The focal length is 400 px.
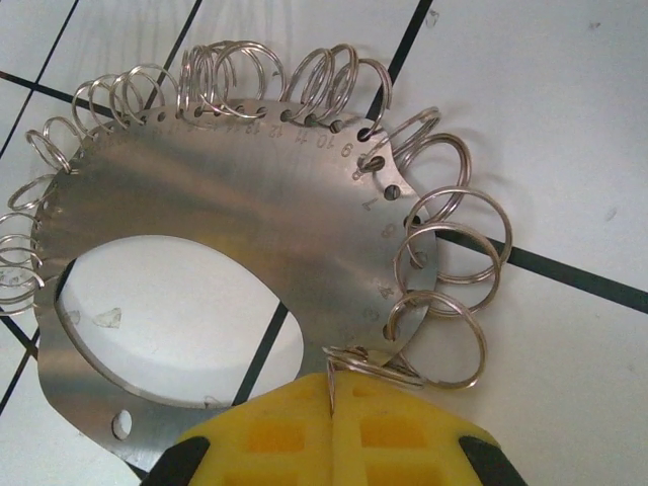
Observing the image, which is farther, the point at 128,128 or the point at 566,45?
the point at 128,128

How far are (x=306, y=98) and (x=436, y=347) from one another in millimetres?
83

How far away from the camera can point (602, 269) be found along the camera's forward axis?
81 millimetres

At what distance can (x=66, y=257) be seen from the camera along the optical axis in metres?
0.160

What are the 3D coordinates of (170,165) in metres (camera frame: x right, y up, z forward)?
(-0.054, 0.029, 0.141)

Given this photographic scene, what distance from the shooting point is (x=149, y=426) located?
12.2 centimetres

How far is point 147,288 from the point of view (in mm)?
138

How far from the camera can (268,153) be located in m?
0.124

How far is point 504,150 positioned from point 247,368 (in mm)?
88

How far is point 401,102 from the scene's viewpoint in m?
0.111

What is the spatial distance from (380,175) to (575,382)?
0.210ft

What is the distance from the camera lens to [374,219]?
10.4cm

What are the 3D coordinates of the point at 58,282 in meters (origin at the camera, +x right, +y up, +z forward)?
(-0.106, -0.014, 0.159)

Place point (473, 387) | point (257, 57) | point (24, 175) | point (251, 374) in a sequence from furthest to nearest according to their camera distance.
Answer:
point (24, 175), point (257, 57), point (251, 374), point (473, 387)

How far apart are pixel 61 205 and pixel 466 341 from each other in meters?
0.166

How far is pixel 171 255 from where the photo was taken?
0.136 m

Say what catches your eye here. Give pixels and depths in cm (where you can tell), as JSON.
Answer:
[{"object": "keyring", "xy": [233, 192]}, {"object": "white tiled table", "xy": [567, 122], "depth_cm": 9.1}]
